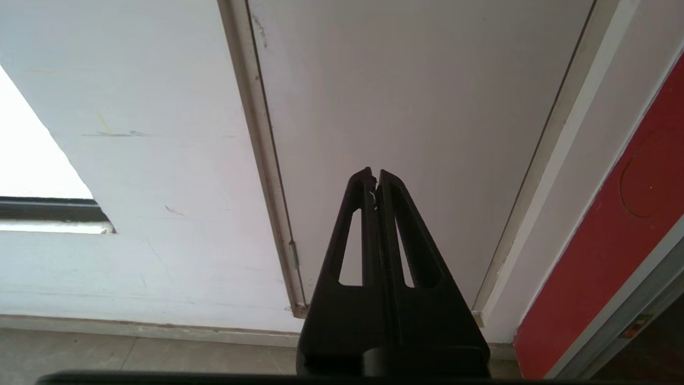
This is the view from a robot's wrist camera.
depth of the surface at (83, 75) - 600 mm
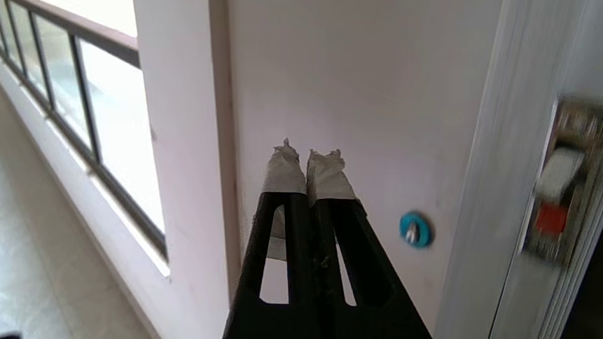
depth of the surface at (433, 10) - 511 mm
